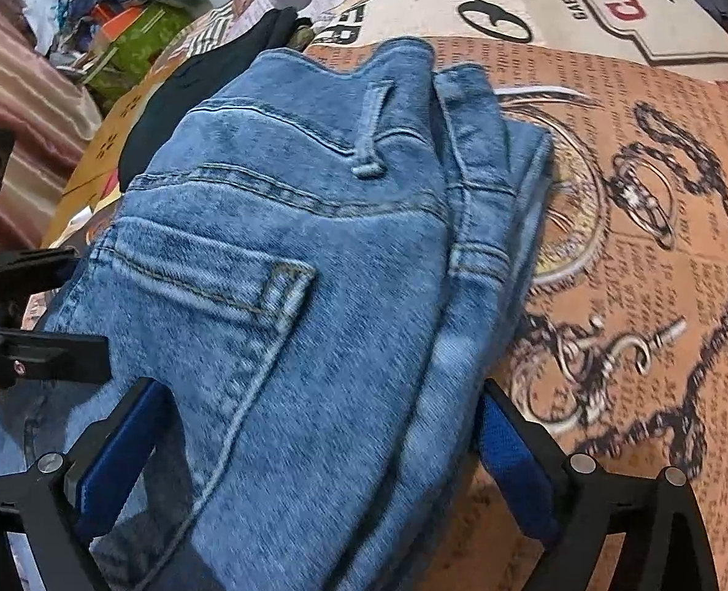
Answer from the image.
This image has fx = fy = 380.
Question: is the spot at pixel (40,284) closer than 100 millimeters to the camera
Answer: no

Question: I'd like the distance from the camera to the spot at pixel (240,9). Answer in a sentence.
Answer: The camera sees the spot at pixel (240,9) at a depth of 786 millimeters.

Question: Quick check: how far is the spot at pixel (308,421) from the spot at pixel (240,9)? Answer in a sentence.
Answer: Measured in 3D, the distance from the spot at pixel (308,421) to the spot at pixel (240,9) is 1115 millimeters.

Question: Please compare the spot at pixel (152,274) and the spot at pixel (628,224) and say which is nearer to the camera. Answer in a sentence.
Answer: Comparing how far the spot at pixel (152,274) and the spot at pixel (628,224) are from the camera, the nearer is the spot at pixel (152,274).

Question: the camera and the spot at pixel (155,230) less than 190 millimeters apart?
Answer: yes

